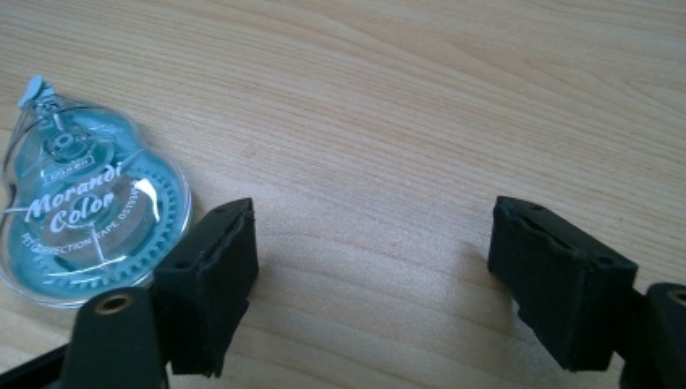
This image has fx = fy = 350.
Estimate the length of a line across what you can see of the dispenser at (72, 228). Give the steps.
Real size ≈ 6.2 cm
Opposite edges: (37, 301), (126, 119)
Apparent size = √((126 - 37)² + (301 - 119)²) = 203 px
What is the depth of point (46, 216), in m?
0.10
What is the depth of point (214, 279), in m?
0.07
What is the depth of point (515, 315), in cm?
10.1
